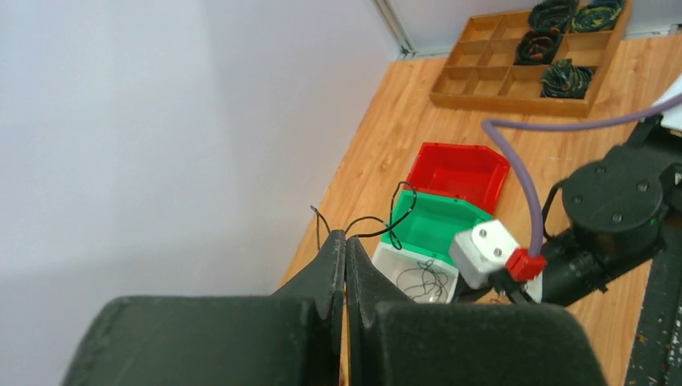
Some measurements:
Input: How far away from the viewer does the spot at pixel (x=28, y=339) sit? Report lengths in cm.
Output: Its depth is about 54.9 cm.
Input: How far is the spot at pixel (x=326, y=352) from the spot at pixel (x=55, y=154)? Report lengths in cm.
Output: approx 66.4 cm
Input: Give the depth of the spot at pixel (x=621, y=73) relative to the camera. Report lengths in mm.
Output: About 674 mm.
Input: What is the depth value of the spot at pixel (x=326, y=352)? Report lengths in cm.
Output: Maybe 5.3 cm.
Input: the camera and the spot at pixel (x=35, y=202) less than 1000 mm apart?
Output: yes
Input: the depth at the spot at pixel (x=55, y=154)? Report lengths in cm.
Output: 53.3 cm or so.
